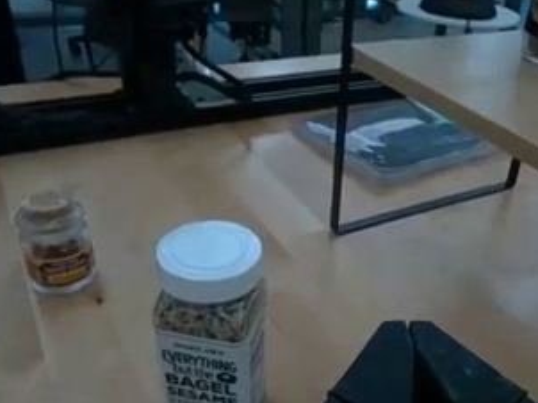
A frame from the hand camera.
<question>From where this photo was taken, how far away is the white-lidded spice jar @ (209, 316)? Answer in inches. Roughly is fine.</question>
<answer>About 10 in.</answer>
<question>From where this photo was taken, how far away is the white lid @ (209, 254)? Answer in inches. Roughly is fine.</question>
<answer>About 10 in.</answer>
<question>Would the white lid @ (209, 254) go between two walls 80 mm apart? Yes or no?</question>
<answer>Yes.</answer>
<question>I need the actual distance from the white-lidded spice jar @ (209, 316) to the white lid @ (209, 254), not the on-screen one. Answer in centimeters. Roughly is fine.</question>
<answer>Just about 3 cm.</answer>
